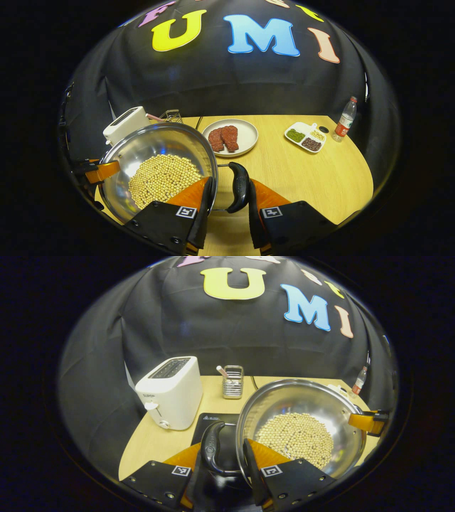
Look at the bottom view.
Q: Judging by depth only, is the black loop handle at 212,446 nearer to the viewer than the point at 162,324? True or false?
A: true
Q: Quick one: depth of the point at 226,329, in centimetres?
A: 47.3 cm
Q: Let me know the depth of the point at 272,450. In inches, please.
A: 3.7 in
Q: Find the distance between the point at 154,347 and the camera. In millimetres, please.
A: 497 mm
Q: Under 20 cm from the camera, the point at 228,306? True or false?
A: false
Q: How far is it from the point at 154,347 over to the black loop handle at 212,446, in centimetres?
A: 63.2 cm
